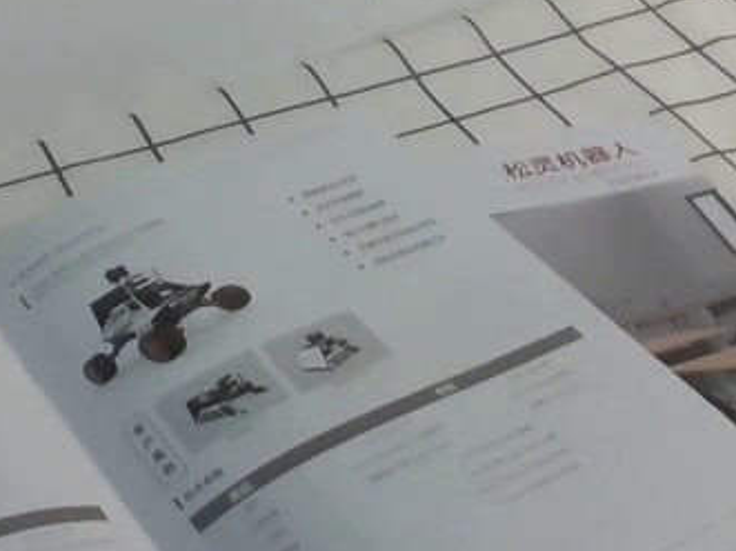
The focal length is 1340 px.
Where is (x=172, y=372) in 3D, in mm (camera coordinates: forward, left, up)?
(514, 76, -38)

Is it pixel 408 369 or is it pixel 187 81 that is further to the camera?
pixel 187 81

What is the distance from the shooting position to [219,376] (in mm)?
513

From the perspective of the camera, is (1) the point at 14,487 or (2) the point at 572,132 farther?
(2) the point at 572,132

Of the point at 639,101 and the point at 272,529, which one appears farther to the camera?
the point at 639,101

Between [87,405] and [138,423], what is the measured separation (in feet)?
0.082

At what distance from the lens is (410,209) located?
1.980ft

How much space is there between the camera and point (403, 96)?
2.262ft

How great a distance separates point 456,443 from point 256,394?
77mm

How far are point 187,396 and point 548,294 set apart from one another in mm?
160

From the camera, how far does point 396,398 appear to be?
50.9 cm

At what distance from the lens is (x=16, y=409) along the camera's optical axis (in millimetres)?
501

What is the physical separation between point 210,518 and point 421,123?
27.4cm

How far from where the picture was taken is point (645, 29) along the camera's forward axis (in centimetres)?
74.2

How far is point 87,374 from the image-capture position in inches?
20.52

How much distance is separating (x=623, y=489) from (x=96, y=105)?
0.328 meters

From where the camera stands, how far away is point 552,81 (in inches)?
27.73

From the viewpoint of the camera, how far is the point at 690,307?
0.571 m

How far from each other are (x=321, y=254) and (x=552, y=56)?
0.216 meters

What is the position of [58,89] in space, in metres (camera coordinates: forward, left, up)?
(0.644, 0.149, 0.090)

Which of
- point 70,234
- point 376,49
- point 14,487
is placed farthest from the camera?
point 376,49

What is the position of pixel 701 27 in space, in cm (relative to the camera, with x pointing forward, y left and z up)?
(74.6, -17.6, 13.2)

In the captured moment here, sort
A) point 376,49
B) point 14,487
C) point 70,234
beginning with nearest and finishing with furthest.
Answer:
point 14,487 → point 70,234 → point 376,49
